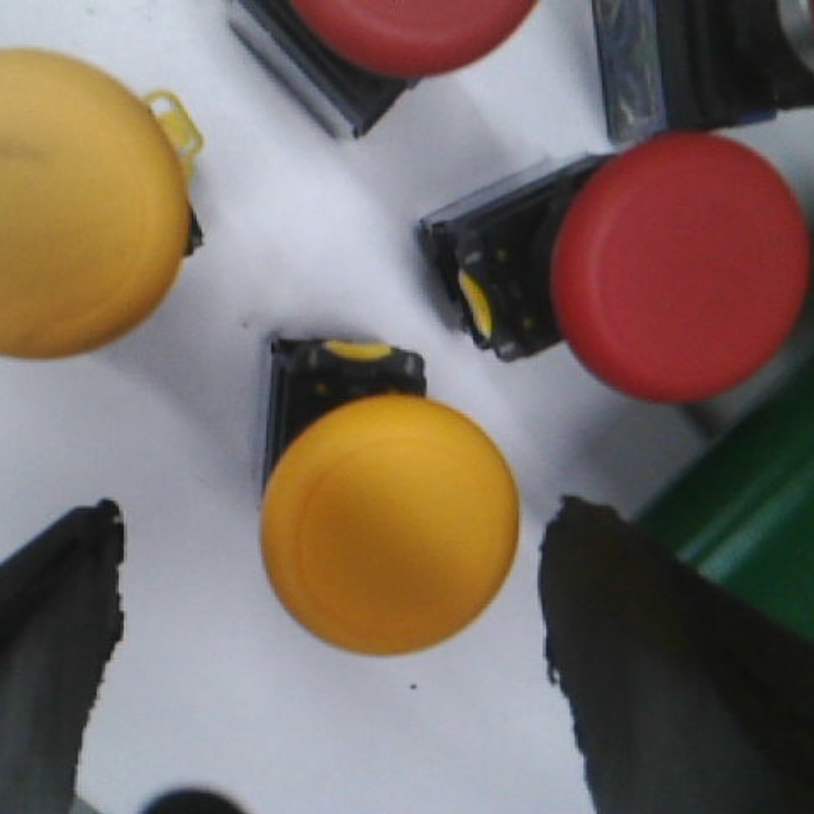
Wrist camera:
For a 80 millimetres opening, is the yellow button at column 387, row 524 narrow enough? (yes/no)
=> Yes.
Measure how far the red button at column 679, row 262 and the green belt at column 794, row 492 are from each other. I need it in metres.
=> Best guess: 0.047 metres.
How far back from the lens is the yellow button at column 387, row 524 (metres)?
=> The camera is 0.117 metres from the yellow button at column 387, row 524.
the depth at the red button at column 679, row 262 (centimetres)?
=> About 11.8 centimetres.
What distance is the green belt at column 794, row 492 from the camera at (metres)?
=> The camera is 0.136 metres from the green belt at column 794, row 492.
